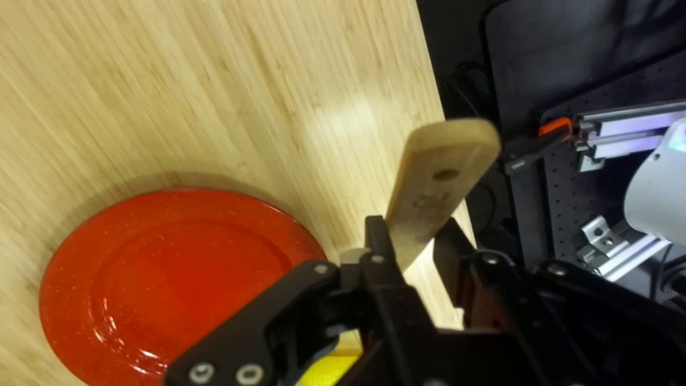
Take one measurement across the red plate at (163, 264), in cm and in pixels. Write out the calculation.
Actual size: about 23.4 cm
Opposite edges: (56, 354), (258, 200)
Size in the image = sqrt((258 - 56)^2 + (354 - 200)^2) = 254 px
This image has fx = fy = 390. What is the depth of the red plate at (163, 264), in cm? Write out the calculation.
Distance from the camera = focal length * actual size / size in the image = 390 * 23.4 / 254 = 35.9 cm
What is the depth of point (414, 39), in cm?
32.7
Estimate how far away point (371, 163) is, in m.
0.37
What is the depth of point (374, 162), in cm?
36.7
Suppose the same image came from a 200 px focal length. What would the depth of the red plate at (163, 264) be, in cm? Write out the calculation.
Distance from the camera = focal length * actual size / size in the image = 200 * 23.4 / 254 = 18.4 cm
